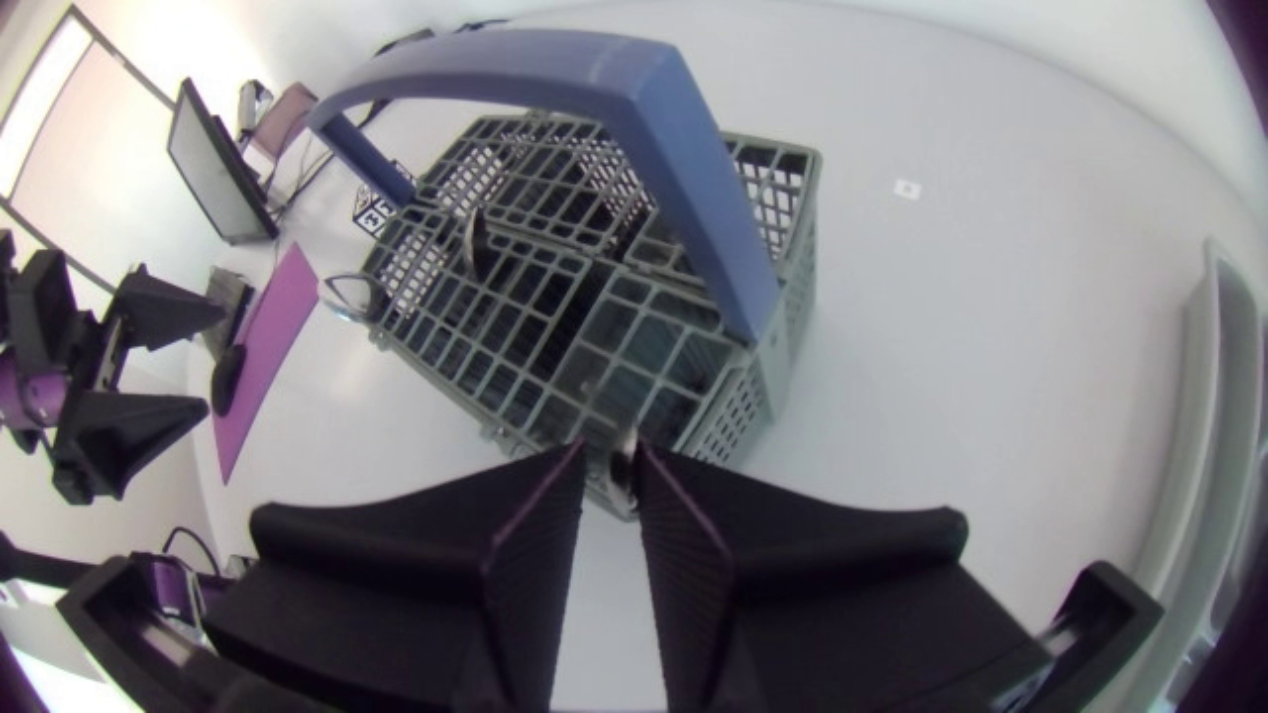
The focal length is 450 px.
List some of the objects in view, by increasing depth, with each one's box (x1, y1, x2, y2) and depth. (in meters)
1. purple desk mat: [214, 246, 319, 483]; 0.541 m
2. brown chair: [250, 83, 317, 162]; 1.441 m

